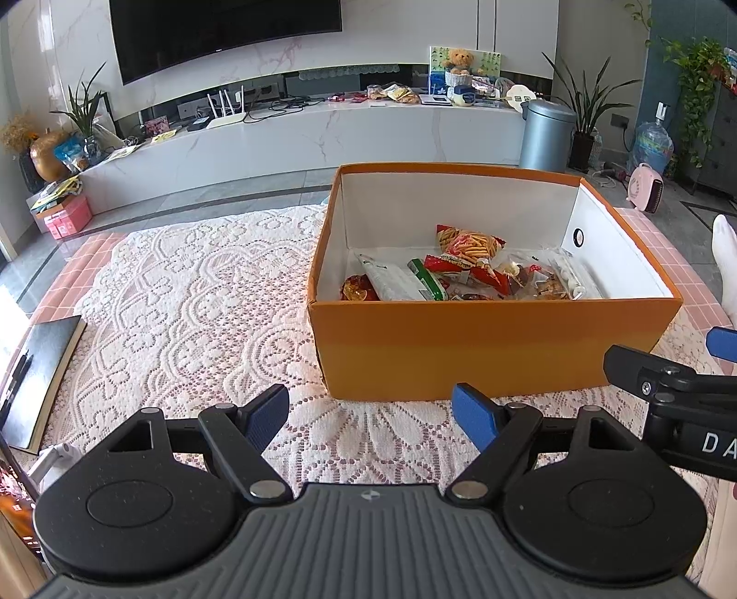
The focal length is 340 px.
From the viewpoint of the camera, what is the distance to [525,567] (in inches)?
1.53

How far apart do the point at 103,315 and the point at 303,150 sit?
1.375 meters

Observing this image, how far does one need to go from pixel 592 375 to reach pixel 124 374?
46.7 centimetres

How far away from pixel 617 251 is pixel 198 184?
181.6 cm

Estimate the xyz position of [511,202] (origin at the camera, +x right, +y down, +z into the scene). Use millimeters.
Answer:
(164, -123, 366)

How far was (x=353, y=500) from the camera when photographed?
0.059 m

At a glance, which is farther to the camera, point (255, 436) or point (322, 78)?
point (322, 78)

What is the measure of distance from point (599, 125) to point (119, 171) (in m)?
2.893

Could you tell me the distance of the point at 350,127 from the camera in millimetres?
1447

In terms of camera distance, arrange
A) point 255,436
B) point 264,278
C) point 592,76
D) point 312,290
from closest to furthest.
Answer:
point 255,436 < point 312,290 < point 264,278 < point 592,76

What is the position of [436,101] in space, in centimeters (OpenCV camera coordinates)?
(32.5, -101.6, 144.6)

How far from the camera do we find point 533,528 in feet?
0.151

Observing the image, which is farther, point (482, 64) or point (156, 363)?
point (482, 64)

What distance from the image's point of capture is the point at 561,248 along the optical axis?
405 mm

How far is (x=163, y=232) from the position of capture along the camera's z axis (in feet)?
1.628

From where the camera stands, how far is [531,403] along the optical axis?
26.8 cm

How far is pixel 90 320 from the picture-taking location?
36.1cm
